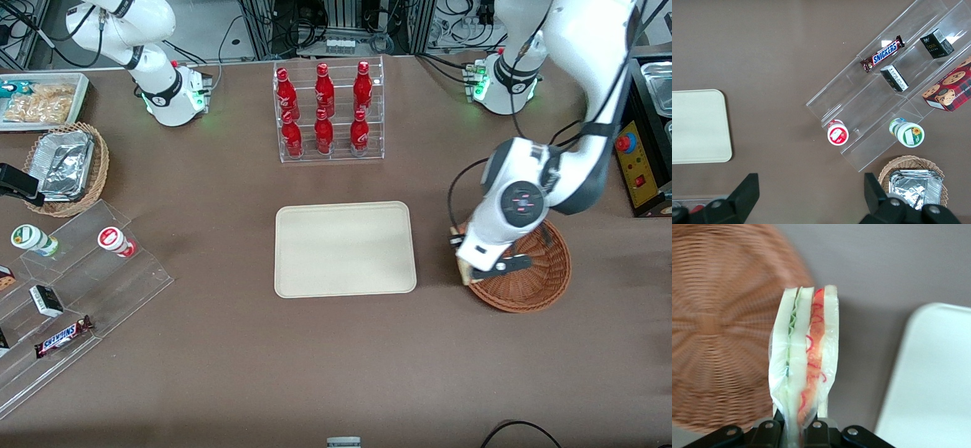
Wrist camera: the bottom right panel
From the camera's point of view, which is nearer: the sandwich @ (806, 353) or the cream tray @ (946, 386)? the sandwich
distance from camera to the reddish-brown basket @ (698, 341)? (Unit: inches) approximately 11.4 inches
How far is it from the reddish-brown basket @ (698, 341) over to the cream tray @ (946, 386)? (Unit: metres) approximately 0.348 metres
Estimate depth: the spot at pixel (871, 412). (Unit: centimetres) approximately 31.9 centimetres
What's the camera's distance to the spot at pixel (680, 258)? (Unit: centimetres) approximately 25.9 centimetres
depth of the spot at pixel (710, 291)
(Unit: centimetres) approximately 26.7 centimetres
